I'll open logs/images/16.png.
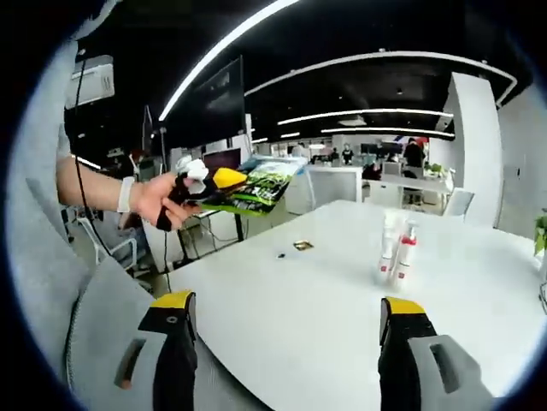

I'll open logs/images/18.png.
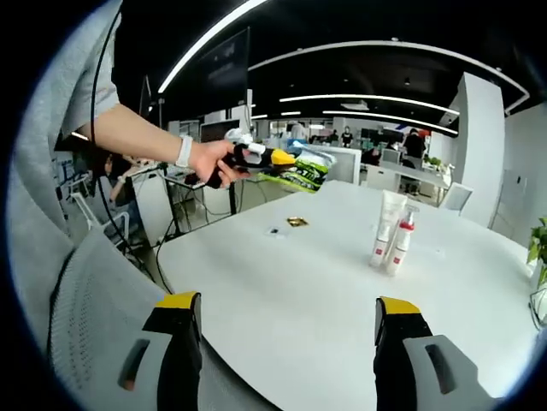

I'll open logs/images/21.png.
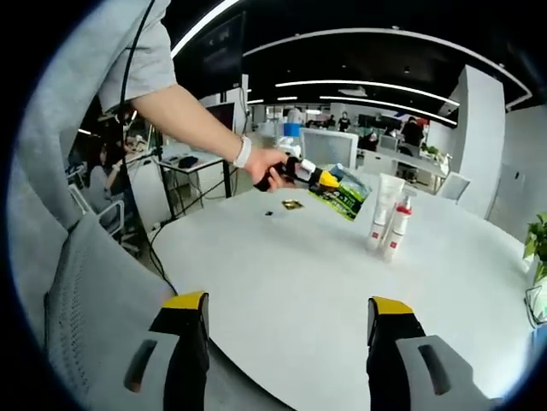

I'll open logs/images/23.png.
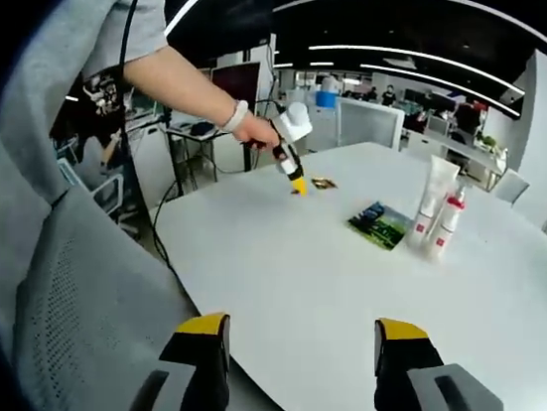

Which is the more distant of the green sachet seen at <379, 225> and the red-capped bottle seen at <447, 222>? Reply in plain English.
I'd go with the green sachet.
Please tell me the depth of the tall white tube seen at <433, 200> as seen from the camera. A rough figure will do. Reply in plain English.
It's 0.3 meters away.
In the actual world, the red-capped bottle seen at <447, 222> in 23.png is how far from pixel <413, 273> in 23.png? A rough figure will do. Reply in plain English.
Roughly 0.1 meters.
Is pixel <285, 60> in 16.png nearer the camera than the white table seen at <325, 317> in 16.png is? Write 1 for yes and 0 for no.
0
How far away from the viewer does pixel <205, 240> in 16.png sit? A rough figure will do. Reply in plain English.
Somewhere near 2.2 meters.
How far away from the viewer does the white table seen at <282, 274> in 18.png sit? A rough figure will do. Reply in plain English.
Somewhere near 0.4 meters.
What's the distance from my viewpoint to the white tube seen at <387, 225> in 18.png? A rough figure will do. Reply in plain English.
Roughly 0.4 meters from the viewpoint.
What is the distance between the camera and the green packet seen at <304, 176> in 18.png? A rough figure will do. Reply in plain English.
Depth: 0.3 meters.
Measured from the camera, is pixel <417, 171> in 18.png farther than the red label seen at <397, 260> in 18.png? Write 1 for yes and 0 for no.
1
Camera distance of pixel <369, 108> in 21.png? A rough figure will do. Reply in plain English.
I'd estimate 4.3 meters.
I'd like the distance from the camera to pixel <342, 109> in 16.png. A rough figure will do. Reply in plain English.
Roughly 4.3 meters from the viewpoint.
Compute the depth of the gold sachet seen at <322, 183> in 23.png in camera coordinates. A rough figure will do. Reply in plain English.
I'd estimate 0.6 meters.
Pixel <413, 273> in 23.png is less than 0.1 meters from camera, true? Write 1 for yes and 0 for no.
0
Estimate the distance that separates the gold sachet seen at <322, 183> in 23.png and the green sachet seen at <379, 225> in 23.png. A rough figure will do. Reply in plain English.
That's roughly 0.2 meters.
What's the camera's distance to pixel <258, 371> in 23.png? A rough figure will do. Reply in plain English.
0.2 meters or so.
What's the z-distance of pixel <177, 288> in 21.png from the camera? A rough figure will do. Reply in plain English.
Estimated at 0.3 meters.
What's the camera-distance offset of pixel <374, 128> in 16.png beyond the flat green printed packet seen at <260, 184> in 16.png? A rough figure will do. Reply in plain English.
The gap is 4.5 meters.
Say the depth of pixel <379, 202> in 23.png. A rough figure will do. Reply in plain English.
Its depth is about 0.5 meters.
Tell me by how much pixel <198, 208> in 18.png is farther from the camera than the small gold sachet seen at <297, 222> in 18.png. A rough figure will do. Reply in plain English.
Roughly 1.5 meters farther from the camera.
